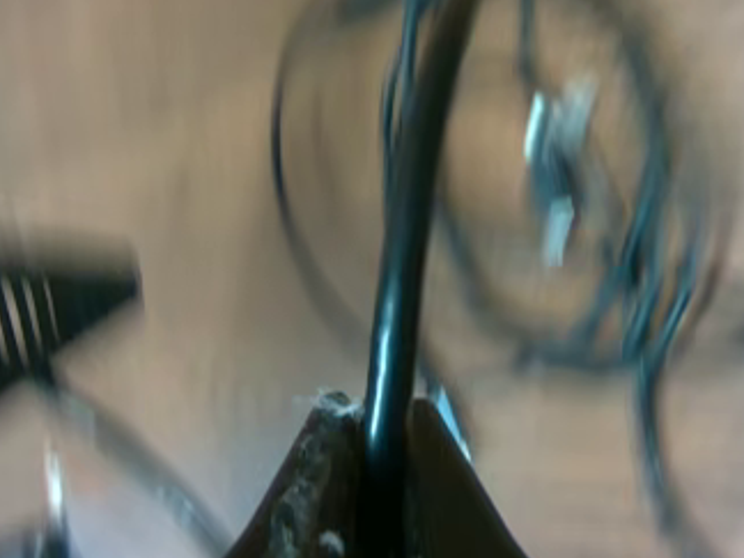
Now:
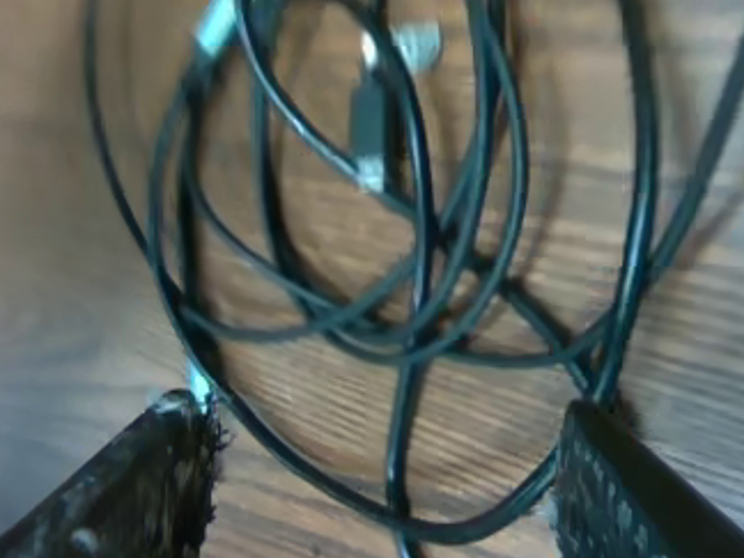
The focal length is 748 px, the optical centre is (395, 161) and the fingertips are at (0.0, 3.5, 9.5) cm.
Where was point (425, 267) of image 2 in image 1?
[630, 281]
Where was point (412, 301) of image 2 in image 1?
[625, 314]
